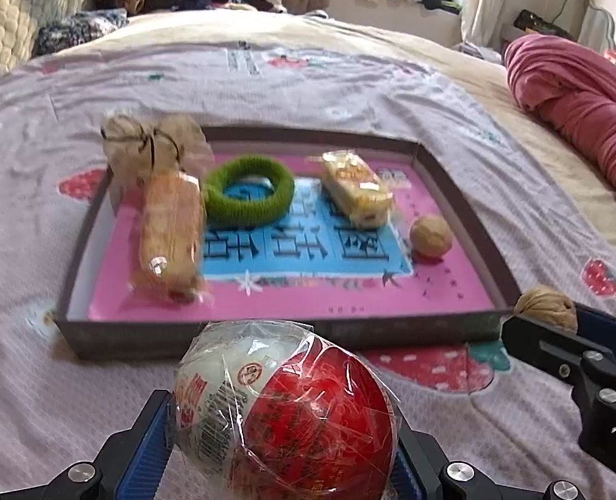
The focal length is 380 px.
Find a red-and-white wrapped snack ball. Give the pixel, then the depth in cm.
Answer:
[287,430], 7.5 cm

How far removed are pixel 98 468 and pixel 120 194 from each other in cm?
26.7

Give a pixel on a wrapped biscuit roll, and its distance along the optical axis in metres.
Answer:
(168, 232), 0.224 metres

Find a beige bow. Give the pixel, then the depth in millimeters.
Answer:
(153, 140), 267 millimeters

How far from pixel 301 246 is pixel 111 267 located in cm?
13.7

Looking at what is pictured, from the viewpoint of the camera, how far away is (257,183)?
1.084 feet

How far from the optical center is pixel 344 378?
0.281 ft

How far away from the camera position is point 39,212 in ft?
0.869

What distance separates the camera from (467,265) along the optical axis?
29.2 cm

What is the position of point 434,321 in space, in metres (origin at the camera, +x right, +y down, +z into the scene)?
(0.077, 0.041, 0.217)

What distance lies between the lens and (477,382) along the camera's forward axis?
0.213m

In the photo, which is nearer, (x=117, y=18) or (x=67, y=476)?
(x=67, y=476)

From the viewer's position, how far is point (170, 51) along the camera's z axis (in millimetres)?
629

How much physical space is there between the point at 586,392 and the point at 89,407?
224 mm

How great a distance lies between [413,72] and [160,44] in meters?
0.541

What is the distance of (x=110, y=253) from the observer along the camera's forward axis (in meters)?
0.243

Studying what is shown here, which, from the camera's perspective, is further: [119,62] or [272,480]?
[119,62]

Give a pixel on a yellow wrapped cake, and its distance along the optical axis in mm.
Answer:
[354, 186], 305 mm

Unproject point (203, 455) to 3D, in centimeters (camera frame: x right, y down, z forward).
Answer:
(-2.4, 4.9, 7.7)

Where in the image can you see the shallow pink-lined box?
[301, 296]

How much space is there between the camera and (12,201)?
0.888 ft

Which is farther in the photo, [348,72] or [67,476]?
[348,72]

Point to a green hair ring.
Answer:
(248, 188)
